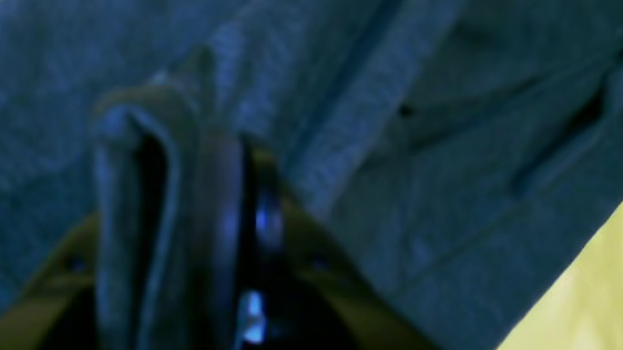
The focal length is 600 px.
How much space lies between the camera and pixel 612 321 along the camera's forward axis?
0.279 m

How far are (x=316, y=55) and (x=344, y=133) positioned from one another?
0.077ft

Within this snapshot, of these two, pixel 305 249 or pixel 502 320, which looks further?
pixel 502 320

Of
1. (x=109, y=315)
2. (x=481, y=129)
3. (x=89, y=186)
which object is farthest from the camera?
(x=481, y=129)

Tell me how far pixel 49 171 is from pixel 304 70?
7.5cm

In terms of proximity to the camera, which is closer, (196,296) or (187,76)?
(196,296)

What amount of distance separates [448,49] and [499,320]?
9.9 cm

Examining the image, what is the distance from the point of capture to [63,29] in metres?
0.149

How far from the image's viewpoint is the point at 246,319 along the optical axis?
10.1cm

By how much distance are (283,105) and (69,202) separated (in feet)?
0.208

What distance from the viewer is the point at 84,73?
0.496 ft

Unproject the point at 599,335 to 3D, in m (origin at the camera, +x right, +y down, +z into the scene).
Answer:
(0.116, 0.067, 0.271)

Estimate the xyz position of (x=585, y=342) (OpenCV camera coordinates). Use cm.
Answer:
(10.9, 6.9, 26.6)

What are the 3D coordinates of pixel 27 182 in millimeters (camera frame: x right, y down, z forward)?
(-70, 2, 140)

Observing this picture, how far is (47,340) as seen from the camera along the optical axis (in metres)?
0.071

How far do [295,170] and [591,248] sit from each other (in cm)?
16.2

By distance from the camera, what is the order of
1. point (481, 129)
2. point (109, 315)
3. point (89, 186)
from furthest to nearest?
point (481, 129) → point (89, 186) → point (109, 315)

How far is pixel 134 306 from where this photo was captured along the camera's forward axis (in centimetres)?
9.0

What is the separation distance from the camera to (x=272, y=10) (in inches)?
6.91

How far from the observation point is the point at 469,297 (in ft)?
0.734

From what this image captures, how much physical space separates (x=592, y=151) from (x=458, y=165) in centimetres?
7.7

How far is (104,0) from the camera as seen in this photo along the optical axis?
6.15 inches

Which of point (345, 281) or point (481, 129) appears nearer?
point (345, 281)
